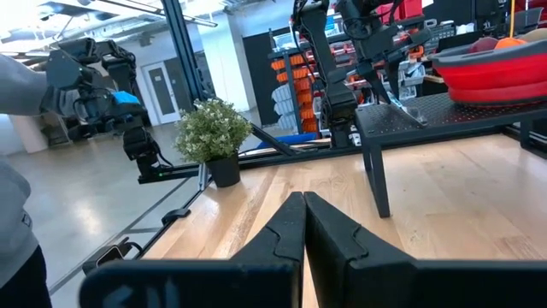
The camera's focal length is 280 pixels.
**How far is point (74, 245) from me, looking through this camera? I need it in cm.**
about 242.5 centimeters

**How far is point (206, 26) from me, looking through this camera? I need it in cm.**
about 507.7 centimeters

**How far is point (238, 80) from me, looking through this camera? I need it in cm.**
about 525.5 centimeters

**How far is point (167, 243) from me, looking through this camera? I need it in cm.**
about 50.3 centimeters

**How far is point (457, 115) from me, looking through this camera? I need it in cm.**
about 39.3 centimeters

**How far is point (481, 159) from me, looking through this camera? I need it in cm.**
about 53.9 centimeters

